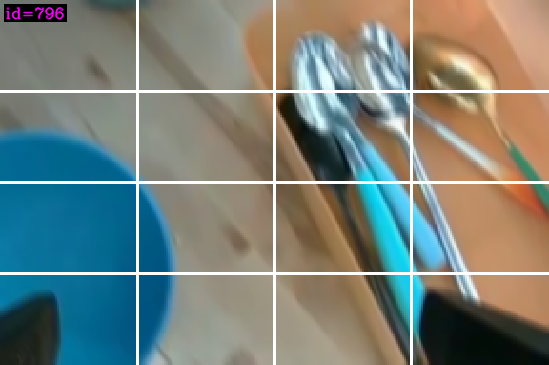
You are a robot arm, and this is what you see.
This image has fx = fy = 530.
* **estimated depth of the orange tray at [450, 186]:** 13 inches
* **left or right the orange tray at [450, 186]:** Right
